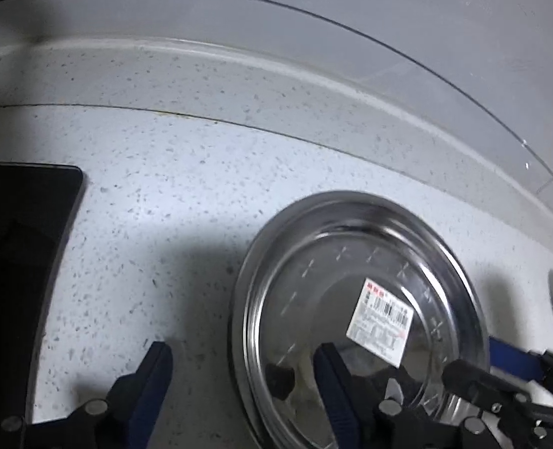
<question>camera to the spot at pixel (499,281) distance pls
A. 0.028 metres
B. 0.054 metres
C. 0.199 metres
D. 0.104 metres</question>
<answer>C</answer>
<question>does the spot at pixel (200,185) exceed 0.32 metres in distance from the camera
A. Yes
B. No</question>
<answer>B</answer>
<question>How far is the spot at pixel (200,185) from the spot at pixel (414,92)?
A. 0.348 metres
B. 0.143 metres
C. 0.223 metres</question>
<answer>B</answer>
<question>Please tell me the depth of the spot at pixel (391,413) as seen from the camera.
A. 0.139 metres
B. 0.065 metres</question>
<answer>B</answer>
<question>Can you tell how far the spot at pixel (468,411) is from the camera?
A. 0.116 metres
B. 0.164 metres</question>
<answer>A</answer>
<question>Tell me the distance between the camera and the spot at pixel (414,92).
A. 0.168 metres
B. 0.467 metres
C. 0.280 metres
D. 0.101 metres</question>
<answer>A</answer>
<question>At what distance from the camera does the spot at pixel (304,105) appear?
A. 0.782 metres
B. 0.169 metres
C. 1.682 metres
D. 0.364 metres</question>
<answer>B</answer>
